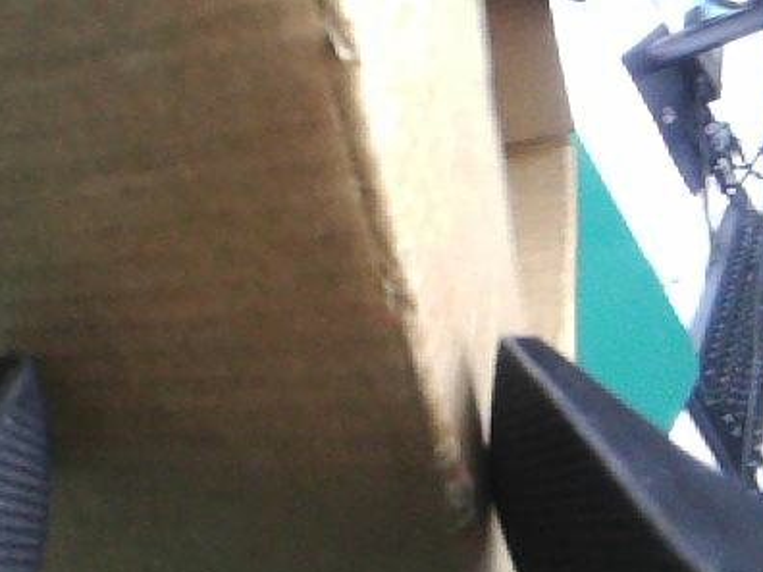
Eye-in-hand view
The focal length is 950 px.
How much do I need to move up or down, in my own frame, to center the gripper on the box @ (72,99)?
1: down: 0.043 meters 2: up: 0.043 meters
Answer: 2
need to line the fingers up with the box @ (72,99), which way, left or right?
1: right 2: left
Answer: 2
